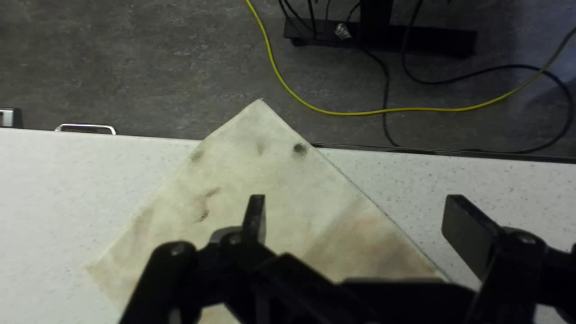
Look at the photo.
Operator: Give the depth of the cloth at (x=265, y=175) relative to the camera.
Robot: Looking through the camera, the cloth at (x=265, y=175) is about 329 mm away.
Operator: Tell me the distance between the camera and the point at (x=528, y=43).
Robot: The camera's distance to the point at (x=528, y=43) comes out to 1040 mm.
